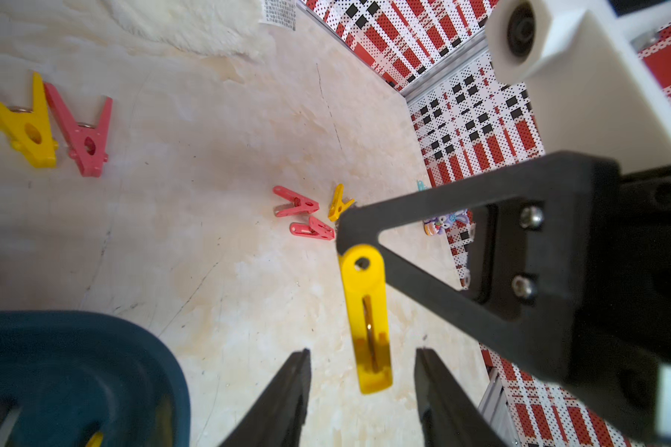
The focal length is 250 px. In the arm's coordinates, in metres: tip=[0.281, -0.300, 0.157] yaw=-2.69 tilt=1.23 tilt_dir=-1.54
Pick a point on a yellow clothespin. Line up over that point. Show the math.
Yellow clothespin: at (361, 261)
Where the gripper would land: (361, 362)
Offset right in the picture ≈ -0.028 m
Offset up in the picture ≈ 0.023 m
Picture right, in the arm's axes = (cos(yaw), sin(yaw)) = (cos(-2.69), sin(-2.69)) = (-0.900, -0.436)
Picture up, in the arm's axes = (-sin(yaw), cos(yaw)) = (0.436, -0.900)
Move = offset right * picture right + offset up * picture up = -0.028 * (-0.900, -0.436) + 0.023 * (0.436, -0.900) = (0.035, -0.008) m
New position = tip + move = (0.281, -0.300) + (0.035, -0.008) = (0.316, -0.308) m
Length of the move = sqrt(0.035^2 + (-0.008)^2) = 0.036 m
Lined up before moving (within 0.02 m)? 0.036 >= 0.02, so no
